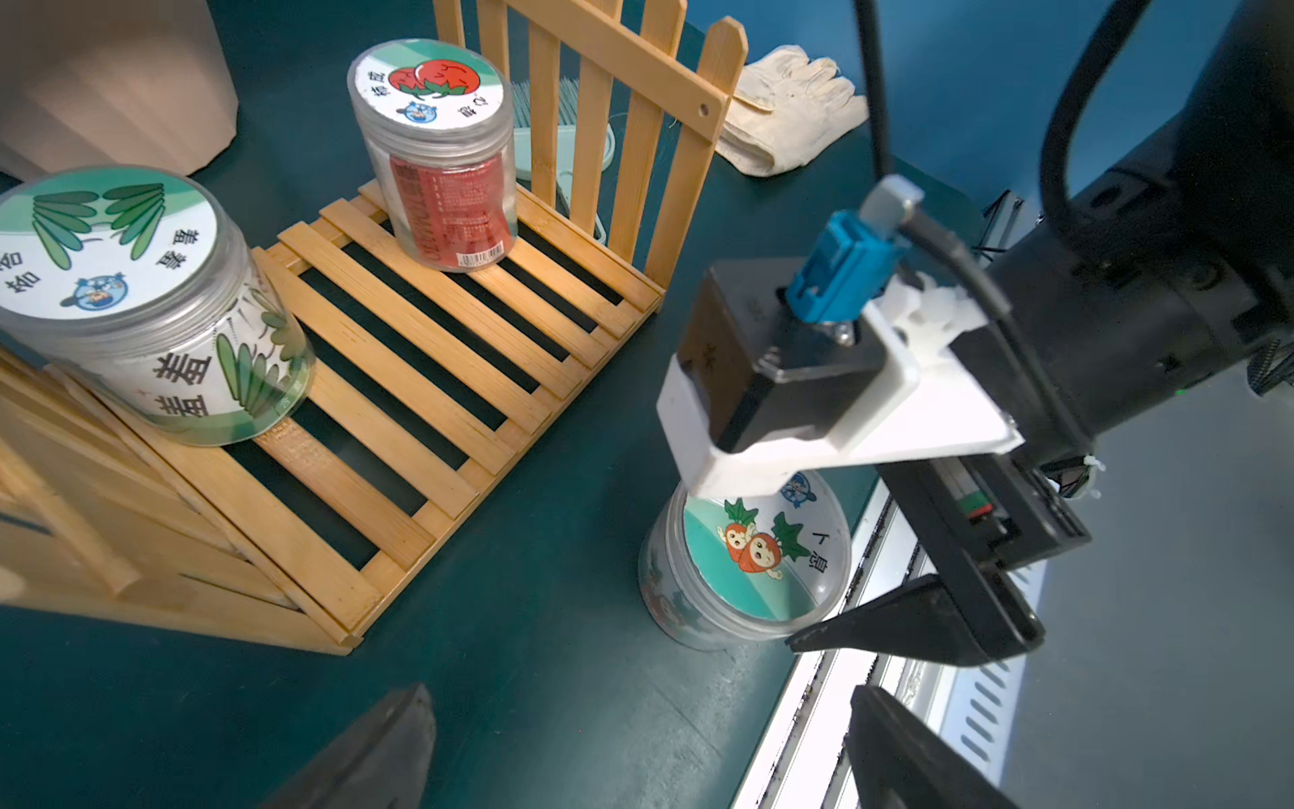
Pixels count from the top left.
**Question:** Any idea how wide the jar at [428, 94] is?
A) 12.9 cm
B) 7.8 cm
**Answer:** B

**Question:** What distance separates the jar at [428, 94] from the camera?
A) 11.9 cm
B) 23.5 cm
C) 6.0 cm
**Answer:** B

